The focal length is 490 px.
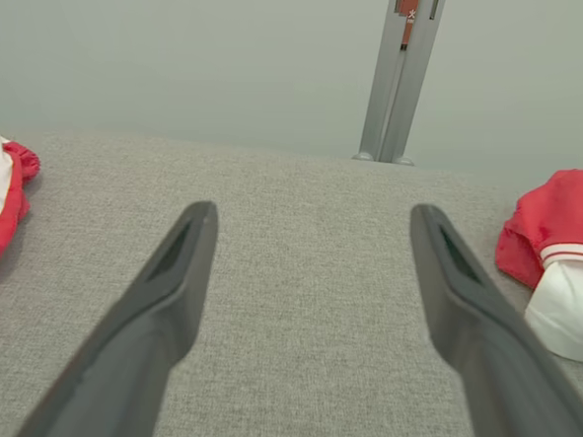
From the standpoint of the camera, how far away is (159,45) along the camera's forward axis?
0.704 metres

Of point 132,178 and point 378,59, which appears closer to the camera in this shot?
point 132,178

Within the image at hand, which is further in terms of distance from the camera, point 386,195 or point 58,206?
point 386,195

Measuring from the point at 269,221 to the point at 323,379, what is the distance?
0.445 feet

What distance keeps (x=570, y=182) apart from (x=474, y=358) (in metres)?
0.299

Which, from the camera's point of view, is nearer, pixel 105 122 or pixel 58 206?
pixel 58 206

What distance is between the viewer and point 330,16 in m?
0.687

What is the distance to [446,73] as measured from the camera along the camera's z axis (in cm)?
73.5

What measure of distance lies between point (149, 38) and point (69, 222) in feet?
1.515

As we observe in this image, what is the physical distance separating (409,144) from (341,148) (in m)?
0.114

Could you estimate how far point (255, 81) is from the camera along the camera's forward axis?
73.7 centimetres

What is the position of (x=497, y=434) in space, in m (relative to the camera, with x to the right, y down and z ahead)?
(0.028, 0.029, 0.066)

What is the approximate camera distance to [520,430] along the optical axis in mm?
62

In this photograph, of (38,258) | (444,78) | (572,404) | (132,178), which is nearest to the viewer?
(572,404)

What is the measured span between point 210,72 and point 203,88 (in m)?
0.028

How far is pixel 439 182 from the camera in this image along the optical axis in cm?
45.4

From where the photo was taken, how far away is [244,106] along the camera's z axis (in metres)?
0.758

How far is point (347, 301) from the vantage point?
0.290m

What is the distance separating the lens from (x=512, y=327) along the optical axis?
2.90 inches

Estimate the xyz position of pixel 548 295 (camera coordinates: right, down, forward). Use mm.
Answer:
(142, 42, 266)

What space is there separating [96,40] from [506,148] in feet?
2.216

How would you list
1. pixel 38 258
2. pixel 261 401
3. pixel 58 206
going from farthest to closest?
pixel 58 206, pixel 38 258, pixel 261 401

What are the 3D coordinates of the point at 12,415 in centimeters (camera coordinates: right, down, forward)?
(-12.2, 8.6, 21.2)
